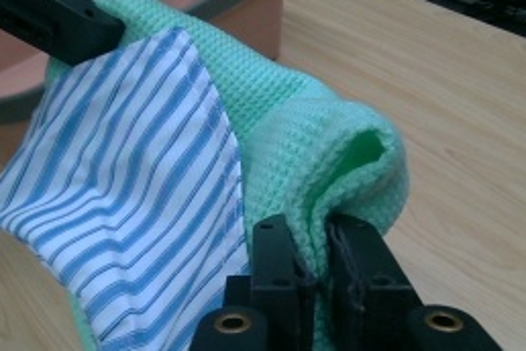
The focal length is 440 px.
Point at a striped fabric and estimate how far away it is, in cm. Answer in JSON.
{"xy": [115, 194], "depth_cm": 14.3}
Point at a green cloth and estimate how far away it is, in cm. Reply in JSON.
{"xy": [323, 154], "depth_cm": 9.7}
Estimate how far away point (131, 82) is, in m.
0.14
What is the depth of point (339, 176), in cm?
10.0
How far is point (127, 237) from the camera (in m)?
0.13
